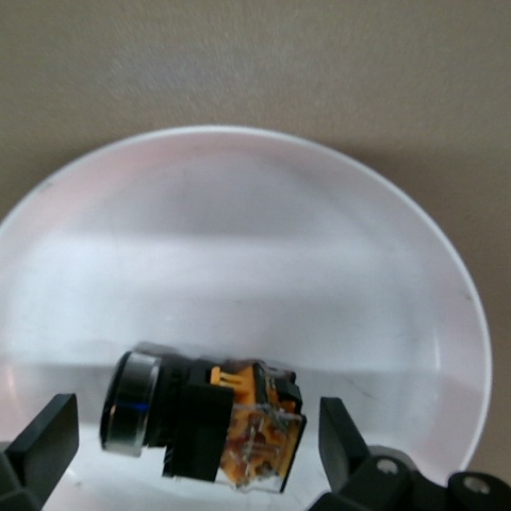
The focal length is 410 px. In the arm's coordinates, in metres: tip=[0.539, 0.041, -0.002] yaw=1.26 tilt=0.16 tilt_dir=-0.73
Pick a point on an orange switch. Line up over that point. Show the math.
Orange switch: pixel (205, 431)
Where the gripper would land: (202, 407)
Offset right in the picture ~ 0.004 m
Offset up in the picture ~ 0.010 m, after correcting for the viewing angle (in raw pixels, the point is below the landing spot)
Picture right, in the arm's axes = (cos(yaw), sin(yaw)) = (cos(1.26), sin(1.26)) = (0.306, 0.952)
Picture up, in the arm's axes = (-sin(yaw), cos(yaw)) = (-0.952, 0.306)
Move = offset right * picture right + offset up * picture up = 0.004 * (0.306, 0.952) + 0.010 * (-0.952, 0.306) = (-0.008, 0.007) m
Goal = tip + move = (0.539, 0.041) + (-0.008, 0.007) = (0.531, 0.048) m
Length of the move = sqrt((-0.008)**2 + 0.007**2) = 0.011 m
Lined up already (within 0.02 m)? 0.011 < 0.02, so yes
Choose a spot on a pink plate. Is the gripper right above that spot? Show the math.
Pink plate: pixel (46, 277)
Where the gripper would land: (202, 407)
Offset right in the picture ~ -0.057 m
Offset up in the picture ~ 0.055 m
Picture right, in the arm's axes = (cos(yaw), sin(yaw)) = (cos(1.26), sin(1.26)) = (0.306, 0.952)
Picture up, in the arm's axes = (-sin(yaw), cos(yaw)) = (-0.952, 0.306)
Move = offset right * picture right + offset up * picture up = -0.057 * (0.306, 0.952) + 0.055 * (-0.952, 0.306) = (-0.070, -0.037) m
Goal = tip + move = (0.539, 0.041) + (-0.070, -0.037) = (0.469, 0.004) m
Length of the move = sqrt((-0.070)**2 + (-0.037)**2) = 0.079 m
Lined up (within 0.02 m)? 0.079 >= 0.02, so no
